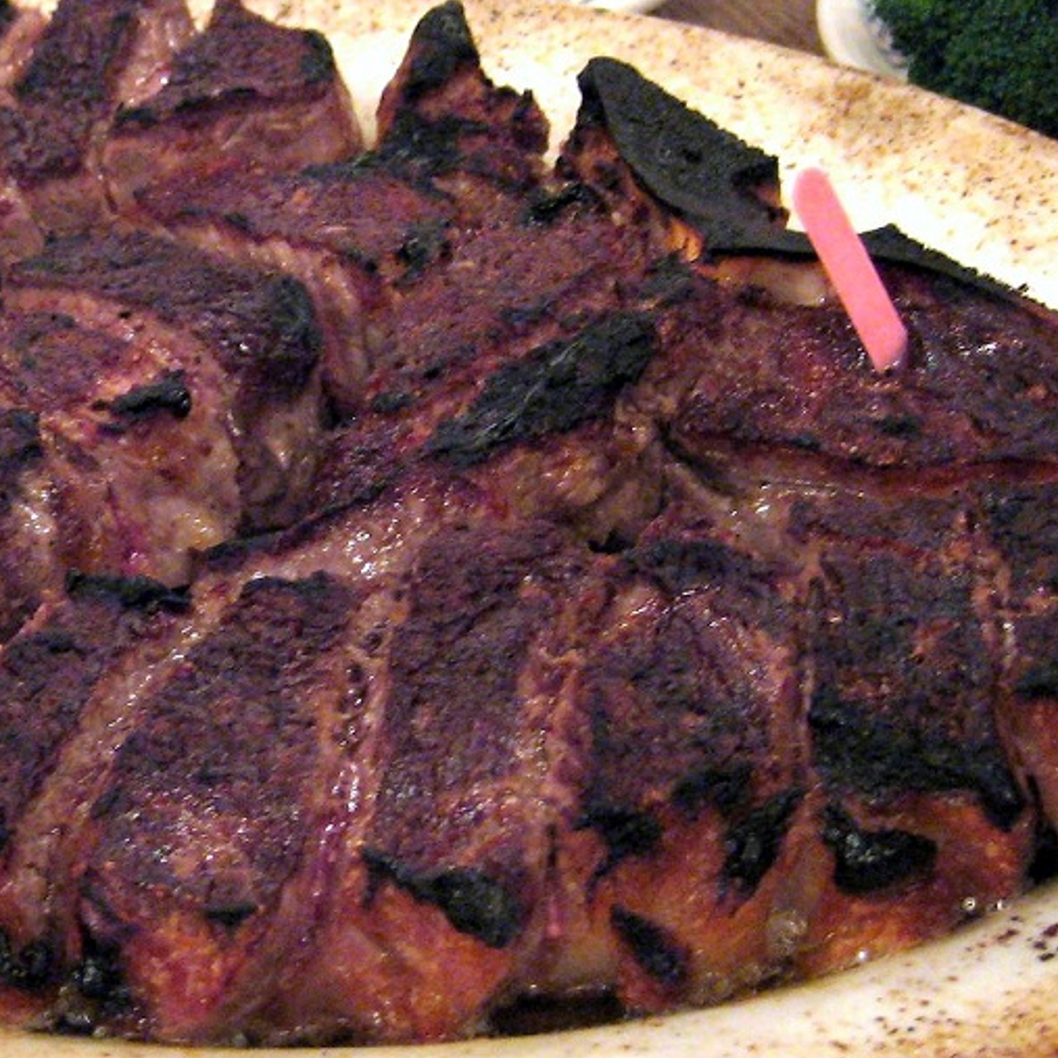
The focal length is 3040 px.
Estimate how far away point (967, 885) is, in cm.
46.8
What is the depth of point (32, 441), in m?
0.539
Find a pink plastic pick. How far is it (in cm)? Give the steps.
Position in the image: (848, 268)
Edge pixels: (802, 167), (896, 366)
Span in pixels = sqrt((896 - 802)^2 + (366 - 167)^2) = 220 px
Actual span: about 3.8 cm
Distance = focal length * actual span / span in pixels = 3040 * 3.8 / 220 = 52.5 cm
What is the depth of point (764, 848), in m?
0.462
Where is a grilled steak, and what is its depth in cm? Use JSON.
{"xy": [167, 556], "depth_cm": 54.9}
